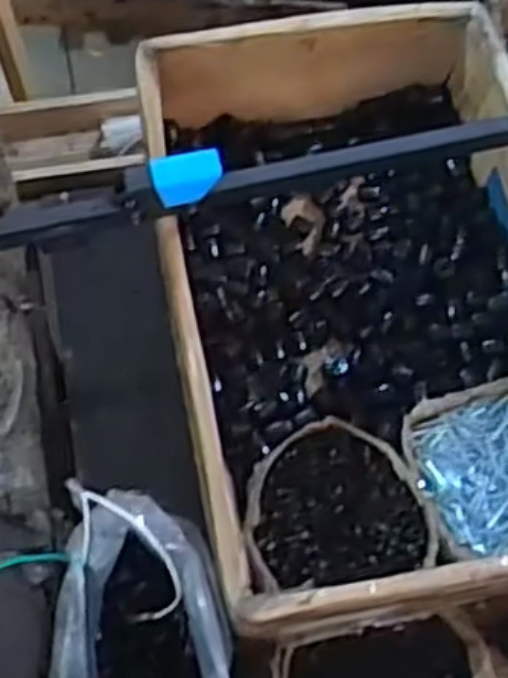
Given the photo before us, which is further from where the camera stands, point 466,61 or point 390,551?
point 466,61

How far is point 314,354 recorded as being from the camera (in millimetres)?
924

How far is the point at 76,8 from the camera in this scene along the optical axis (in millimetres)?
1887

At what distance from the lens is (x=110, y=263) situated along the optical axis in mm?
963

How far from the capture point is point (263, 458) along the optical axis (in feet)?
2.753

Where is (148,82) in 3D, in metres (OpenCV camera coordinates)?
(-0.096, -0.234, 0.837)

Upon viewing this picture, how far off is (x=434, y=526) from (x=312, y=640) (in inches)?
5.68

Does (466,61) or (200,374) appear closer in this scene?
(200,374)

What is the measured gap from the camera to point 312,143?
1.015m

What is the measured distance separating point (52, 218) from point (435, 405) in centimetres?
37.3

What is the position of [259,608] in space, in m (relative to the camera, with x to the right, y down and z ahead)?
(0.004, 0.192, 0.678)

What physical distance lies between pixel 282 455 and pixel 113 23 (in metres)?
1.312

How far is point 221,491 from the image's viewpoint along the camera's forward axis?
2.292 ft

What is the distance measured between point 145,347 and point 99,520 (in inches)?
9.85

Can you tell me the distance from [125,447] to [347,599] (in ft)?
1.122

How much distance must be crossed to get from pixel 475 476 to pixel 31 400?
1.277 feet

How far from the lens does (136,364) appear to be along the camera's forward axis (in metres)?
0.943

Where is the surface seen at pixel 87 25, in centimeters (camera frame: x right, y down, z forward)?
(-34.4, -65.0, 189.0)

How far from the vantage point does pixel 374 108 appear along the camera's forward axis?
98.1cm

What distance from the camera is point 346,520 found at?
80.7 cm
